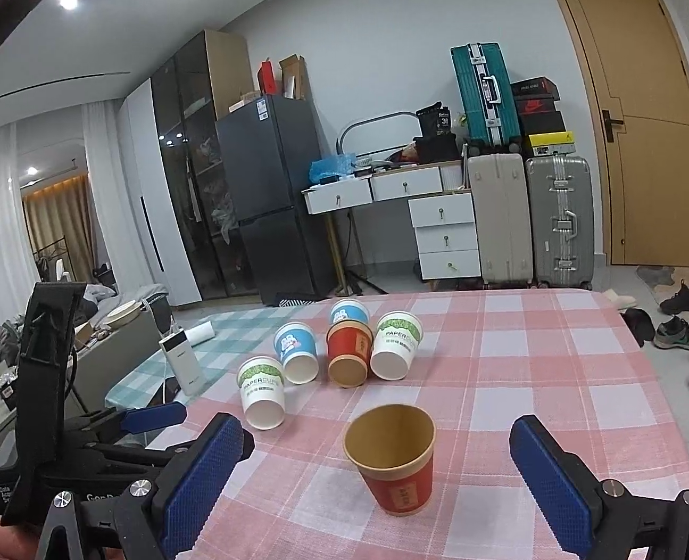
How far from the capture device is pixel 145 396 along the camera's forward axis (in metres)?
0.743

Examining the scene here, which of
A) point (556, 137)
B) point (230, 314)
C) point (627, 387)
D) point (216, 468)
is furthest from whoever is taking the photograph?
point (556, 137)

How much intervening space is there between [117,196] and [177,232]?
3.007 feet

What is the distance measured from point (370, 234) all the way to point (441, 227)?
2.502 ft

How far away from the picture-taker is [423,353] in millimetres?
480

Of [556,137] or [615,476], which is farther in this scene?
[556,137]

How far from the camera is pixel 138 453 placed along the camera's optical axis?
116mm

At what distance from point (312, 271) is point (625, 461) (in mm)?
2031

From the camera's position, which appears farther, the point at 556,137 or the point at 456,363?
the point at 556,137

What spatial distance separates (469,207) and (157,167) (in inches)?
101.09

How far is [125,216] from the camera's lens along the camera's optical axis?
8.882 feet

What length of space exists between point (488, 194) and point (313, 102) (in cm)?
152.8

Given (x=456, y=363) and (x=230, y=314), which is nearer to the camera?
(x=456, y=363)

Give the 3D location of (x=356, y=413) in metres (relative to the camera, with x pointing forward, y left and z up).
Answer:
(0.382, -0.013, -0.166)

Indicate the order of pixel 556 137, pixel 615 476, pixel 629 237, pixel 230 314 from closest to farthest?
pixel 615 476 → pixel 230 314 → pixel 556 137 → pixel 629 237

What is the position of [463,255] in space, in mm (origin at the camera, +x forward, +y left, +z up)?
(1749, -663, 148)

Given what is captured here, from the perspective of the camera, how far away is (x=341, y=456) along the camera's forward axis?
1.038 feet

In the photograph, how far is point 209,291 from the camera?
2.771 meters

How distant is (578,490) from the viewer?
0.054 meters

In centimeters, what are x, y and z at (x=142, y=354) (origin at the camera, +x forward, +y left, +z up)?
(106.8, 79.2, -25.3)

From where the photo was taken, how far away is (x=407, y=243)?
7.658 ft

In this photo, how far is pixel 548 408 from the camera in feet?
0.969

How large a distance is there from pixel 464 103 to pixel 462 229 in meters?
0.734
